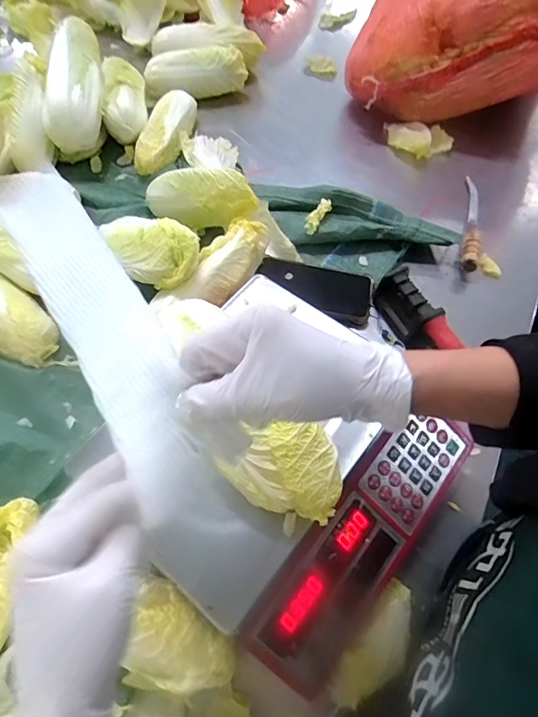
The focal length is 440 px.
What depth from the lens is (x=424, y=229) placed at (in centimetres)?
63.8

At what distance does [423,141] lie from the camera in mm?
752

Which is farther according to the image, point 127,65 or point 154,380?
point 127,65

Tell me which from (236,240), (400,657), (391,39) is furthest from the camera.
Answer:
(391,39)

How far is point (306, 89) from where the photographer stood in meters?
0.865

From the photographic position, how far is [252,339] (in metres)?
0.227

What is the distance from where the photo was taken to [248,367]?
0.736 ft

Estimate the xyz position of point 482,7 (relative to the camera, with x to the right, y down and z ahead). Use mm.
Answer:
(317, -523, 658)

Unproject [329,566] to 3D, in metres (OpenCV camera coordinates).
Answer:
(0.056, 0.193, 0.410)

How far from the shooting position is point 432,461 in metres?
0.460

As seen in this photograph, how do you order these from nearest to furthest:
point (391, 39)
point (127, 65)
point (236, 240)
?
1. point (236, 240)
2. point (391, 39)
3. point (127, 65)

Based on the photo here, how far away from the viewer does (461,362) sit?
0.858ft

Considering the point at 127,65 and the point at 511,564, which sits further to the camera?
the point at 127,65

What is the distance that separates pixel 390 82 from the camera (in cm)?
73.5

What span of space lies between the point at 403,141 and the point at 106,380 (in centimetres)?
72.0

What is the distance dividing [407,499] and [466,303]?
31.9 centimetres

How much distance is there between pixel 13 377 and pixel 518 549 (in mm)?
563

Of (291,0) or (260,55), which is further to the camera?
(291,0)

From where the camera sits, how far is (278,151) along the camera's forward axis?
31.62 inches

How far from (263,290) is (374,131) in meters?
0.519

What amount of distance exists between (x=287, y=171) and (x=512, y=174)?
14.86 inches

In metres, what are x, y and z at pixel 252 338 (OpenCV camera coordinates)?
(-0.009, -0.011, 0.227)

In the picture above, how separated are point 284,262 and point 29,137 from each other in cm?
47.4
